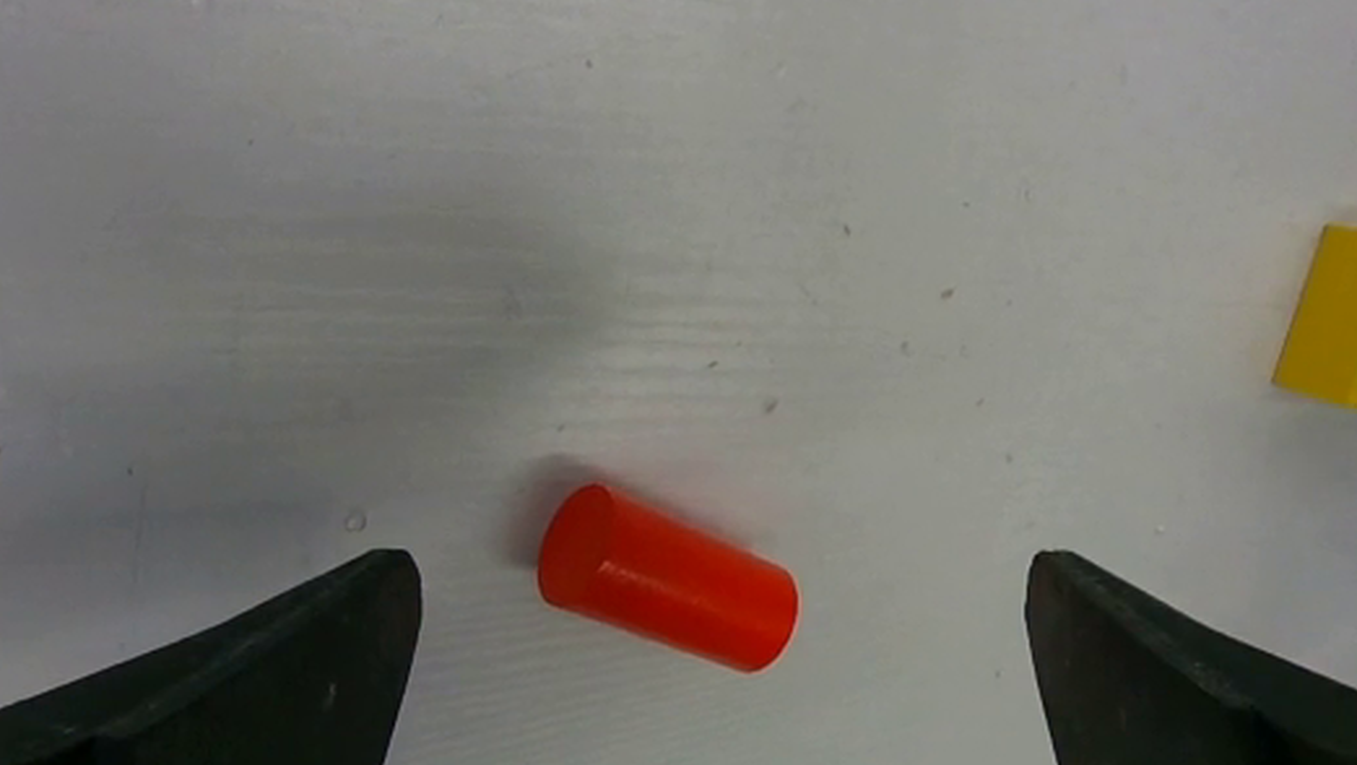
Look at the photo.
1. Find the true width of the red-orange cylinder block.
0.022m.
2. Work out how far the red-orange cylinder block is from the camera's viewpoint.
0.185m.
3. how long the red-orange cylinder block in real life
0.054m.
